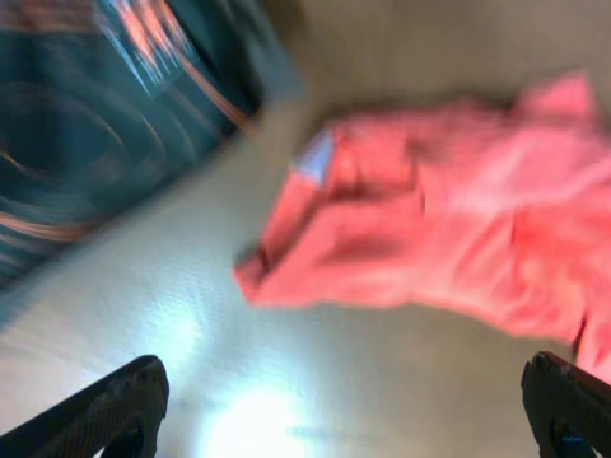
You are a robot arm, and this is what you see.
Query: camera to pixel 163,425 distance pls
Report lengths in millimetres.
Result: Approximately 320 mm.
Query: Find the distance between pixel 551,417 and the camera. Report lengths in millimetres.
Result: Its depth is about 79 mm.
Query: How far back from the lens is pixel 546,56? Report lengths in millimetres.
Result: 301 mm or so.
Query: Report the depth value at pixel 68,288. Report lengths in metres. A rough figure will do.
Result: That's 0.30 m.
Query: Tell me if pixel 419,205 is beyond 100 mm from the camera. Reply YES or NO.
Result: YES.
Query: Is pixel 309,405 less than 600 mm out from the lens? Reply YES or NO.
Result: YES.
